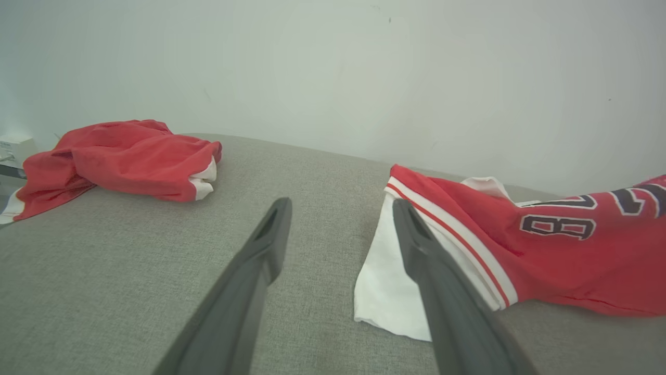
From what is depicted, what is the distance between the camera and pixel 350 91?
1.968 ft

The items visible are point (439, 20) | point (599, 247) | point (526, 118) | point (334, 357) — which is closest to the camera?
point (334, 357)

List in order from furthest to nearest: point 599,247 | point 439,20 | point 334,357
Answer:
point 439,20 → point 599,247 → point 334,357

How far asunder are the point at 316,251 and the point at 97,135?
27.8 centimetres

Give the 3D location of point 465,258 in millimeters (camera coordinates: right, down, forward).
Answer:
(111, 65, 210)

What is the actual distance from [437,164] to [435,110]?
14.5cm

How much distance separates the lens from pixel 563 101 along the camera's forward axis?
1.930ft

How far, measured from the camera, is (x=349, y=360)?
178mm

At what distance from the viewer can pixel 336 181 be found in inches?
14.54

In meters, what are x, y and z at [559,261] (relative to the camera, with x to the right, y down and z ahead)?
(0.195, 0.069, 0.211)

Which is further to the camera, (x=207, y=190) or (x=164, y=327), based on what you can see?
(x=207, y=190)

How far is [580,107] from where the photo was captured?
23.31 inches

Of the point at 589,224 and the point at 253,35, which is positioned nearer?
the point at 589,224

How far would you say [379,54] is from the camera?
56.1 cm

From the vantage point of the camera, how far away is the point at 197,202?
28.8cm

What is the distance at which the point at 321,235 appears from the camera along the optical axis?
0.268 metres

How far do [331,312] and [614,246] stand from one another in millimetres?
243

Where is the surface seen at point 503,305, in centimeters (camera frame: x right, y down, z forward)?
(14.9, 10.9, 21.7)

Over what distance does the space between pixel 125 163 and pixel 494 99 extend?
70.9cm

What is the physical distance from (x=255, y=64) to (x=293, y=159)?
30.7cm

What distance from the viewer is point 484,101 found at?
597 millimetres

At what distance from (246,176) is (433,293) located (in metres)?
0.315

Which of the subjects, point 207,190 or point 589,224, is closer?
point 589,224
